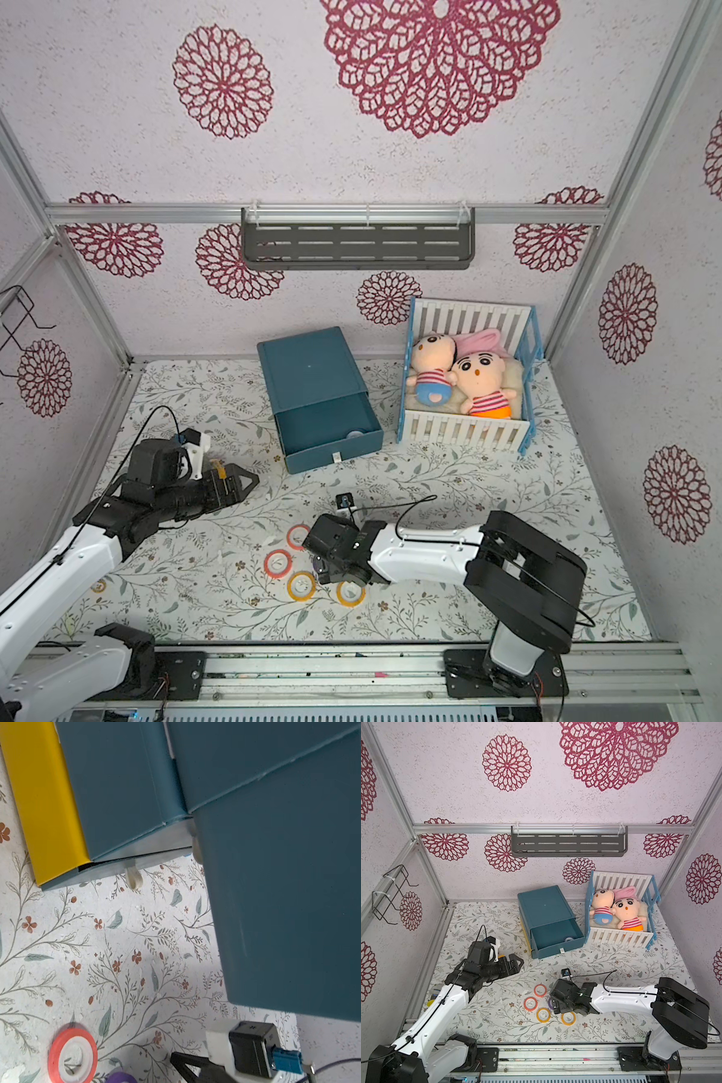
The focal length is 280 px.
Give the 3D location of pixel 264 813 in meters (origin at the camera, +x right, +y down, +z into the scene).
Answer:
(0.031, -0.034, 0.135)

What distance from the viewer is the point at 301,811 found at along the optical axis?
129 millimetres

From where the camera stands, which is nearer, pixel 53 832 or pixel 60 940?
pixel 53 832

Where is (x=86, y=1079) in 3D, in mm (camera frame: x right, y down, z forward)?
(-83, 154, 232)

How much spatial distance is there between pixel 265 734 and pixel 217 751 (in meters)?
0.018

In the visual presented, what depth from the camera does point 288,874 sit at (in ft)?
0.442

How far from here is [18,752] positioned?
0.664 ft

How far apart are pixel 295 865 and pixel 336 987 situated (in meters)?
0.047

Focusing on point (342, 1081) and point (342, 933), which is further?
point (342, 1081)

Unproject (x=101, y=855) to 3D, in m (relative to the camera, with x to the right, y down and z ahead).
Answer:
(-0.052, -0.029, 0.179)

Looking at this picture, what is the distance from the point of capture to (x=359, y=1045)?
0.749 meters

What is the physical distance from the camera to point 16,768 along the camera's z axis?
8.15 inches

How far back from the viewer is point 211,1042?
0.269 m

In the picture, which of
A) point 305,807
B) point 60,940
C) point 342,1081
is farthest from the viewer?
point 342,1081

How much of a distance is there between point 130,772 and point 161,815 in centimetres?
3.0

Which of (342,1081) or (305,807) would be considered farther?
(342,1081)

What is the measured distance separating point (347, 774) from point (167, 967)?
27.5 cm

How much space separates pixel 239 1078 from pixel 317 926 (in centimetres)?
17.6

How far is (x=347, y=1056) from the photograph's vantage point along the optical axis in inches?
29.78

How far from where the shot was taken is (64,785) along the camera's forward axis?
18.3 centimetres

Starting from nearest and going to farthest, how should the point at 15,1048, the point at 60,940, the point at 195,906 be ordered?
1. the point at 15,1048
2. the point at 60,940
3. the point at 195,906

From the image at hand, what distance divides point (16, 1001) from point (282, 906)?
0.190m

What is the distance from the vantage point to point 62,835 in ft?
0.626
